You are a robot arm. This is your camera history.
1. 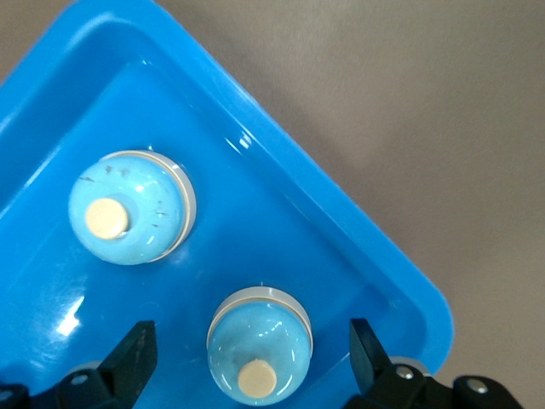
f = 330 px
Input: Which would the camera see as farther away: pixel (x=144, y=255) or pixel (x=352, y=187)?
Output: Pixel (x=352, y=187), I'd say.
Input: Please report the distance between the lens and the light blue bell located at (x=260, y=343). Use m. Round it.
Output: It's about 0.17 m away.
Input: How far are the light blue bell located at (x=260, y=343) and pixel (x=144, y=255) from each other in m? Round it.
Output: I'd say 0.08 m.
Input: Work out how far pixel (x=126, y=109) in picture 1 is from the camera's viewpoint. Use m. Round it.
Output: Roughly 0.19 m.
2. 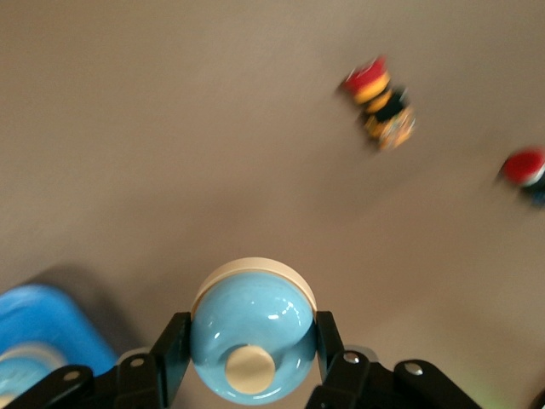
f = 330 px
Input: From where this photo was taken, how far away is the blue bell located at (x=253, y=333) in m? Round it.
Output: About 0.13 m from the camera.
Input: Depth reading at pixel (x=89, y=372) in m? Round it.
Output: Around 0.11 m.
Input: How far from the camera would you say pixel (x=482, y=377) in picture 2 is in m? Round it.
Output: Roughly 0.43 m.
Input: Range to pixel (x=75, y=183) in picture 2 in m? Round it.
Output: Around 0.30 m.
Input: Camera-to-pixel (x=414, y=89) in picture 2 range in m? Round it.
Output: I'd estimate 0.33 m.
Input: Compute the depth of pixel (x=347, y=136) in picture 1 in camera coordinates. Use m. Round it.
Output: Approximately 0.19 m.
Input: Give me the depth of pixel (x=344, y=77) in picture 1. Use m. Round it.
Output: I'd estimate 0.19 m.
